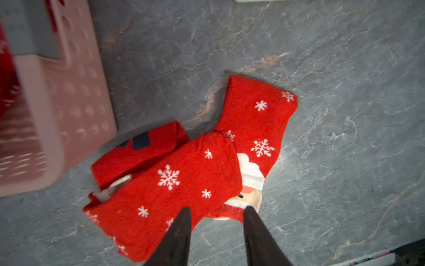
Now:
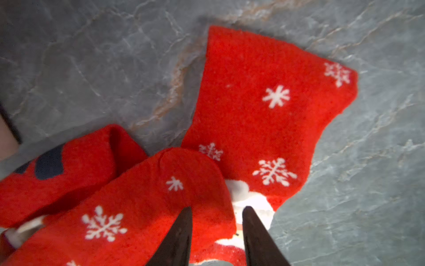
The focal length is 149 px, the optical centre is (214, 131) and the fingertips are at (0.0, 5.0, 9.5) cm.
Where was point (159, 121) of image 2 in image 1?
[199, 120]
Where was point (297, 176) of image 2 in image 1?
[274, 149]
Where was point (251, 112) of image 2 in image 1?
[249, 113]
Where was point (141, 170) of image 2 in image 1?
[191, 145]
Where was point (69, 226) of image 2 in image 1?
[151, 176]
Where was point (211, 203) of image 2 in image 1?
[228, 167]
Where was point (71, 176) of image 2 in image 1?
[152, 148]
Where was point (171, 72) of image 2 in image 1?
[208, 94]
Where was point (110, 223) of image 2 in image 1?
[173, 175]
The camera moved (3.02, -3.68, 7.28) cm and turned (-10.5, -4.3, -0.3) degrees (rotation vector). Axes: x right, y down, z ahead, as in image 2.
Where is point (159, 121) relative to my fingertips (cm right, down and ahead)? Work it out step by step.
Match in image 1: (199, 120)
Lens distortion: small
Without the rotation = (199, 120) rotated by (10.5, 4.3, 0.3) degrees = (210, 92)
Parallax in x = 210 - 159 = 51 px
Pixels from centre = 210 - 214 = -4 px
Depth = (focal length · move right - pixels from centre · move ahead) / parallax = (149 · 3.02 - (-4) · 7.28) / 51 = (449.98 - (-29.12)) / 51 = 479.1 / 51 = 9.4 cm
Right of the camera = (x - centre x) · depth / focal length = (159 - 214) · 9.4 / 149 = -3.5 cm
Down from the camera = (y - centre y) · depth / focal length = (121 - 131) · 9.4 / 149 = -0.6 cm
From the fingertips = (right, down, depth) - fingertips = (-3.5, -0.6, 9.4) - (0.0, 5.0, 9.5) = (-3.5, -5.6, -0.1) cm
If I closed now, would that point be between the fingertips? no
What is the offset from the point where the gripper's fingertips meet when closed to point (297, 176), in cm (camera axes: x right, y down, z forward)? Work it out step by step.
Match in image 1: (274, 149)
Lens distortion: small
Without the rotation = (274, 149) rotated by (10.5, 4.3, 0.3) degrees = (287, 122)
Parallax in y = 122 - 176 = -54 px
Pixels from centre = 122 - 131 = -9 px
Depth = (focal length · move down - pixels from centre · move ahead) / parallax = (149 · (-3.68) - (-9) · 7.28) / (-54) = (-548.32 - (-65.52)) / (-54) = -482.8 / (-54) = 8.9 cm
Right of the camera = (x - centre x) · depth / focal length = (297 - 214) · 8.9 / 149 = 5.0 cm
Down from the camera = (y - centre y) · depth / focal length = (176 - 131) · 8.9 / 149 = 2.7 cm
From the fingertips = (right, down, depth) - fingertips = (5.0, 2.7, 8.9) - (0.0, 5.0, 9.5) = (5.0, -2.3, -0.6) cm
If I closed now, would that point be between the fingertips? no
